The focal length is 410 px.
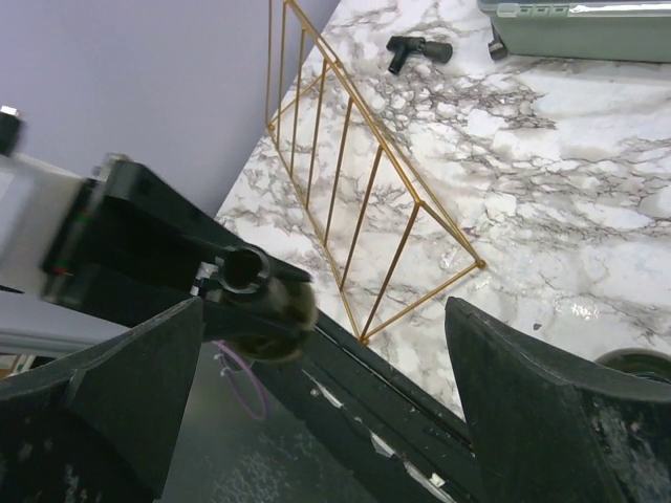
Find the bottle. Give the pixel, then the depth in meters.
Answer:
[260,304], 0.217 meters

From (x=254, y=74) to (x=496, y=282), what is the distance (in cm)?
64.0

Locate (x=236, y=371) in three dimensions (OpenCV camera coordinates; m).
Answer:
(-0.176, 0.202, 0.706)

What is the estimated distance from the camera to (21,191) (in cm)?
16.8

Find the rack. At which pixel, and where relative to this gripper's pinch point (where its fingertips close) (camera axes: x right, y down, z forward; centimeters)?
(356, 178), offset (3.6, -14.6, 53.8)

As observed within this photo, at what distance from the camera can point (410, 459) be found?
504mm

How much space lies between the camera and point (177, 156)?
79.9 centimetres

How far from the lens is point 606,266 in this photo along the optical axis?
1.471ft

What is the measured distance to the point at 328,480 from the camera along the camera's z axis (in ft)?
1.818

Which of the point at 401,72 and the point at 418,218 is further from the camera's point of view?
the point at 401,72

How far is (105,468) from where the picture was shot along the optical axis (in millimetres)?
87

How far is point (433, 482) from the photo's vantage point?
0.481 metres

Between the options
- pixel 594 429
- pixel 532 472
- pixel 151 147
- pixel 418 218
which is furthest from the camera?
pixel 151 147

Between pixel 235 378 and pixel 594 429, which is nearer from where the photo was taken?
pixel 594 429

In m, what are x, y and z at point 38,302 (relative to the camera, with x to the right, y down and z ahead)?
(-0.532, 0.085, 0.719)

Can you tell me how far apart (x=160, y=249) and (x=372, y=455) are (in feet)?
1.383

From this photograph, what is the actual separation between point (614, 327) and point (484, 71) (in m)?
0.401

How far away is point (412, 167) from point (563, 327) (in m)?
0.310

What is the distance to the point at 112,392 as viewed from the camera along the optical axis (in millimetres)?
90
